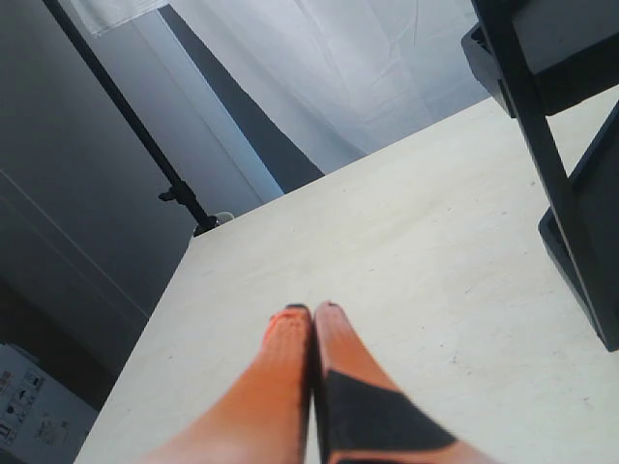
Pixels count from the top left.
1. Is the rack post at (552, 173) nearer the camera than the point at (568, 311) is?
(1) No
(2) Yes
2
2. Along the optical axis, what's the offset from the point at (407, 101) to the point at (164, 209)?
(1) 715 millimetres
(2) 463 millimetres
2
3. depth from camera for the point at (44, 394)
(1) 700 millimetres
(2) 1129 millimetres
2
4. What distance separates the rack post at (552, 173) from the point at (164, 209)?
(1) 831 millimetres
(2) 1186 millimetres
2
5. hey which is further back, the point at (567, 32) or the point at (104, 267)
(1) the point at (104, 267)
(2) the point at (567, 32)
1
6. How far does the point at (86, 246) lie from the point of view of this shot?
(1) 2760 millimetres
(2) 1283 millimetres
2
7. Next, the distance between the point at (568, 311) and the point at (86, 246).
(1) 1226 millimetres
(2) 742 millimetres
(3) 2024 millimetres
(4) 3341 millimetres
1
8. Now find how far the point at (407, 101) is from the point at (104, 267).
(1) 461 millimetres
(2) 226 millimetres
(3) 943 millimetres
3
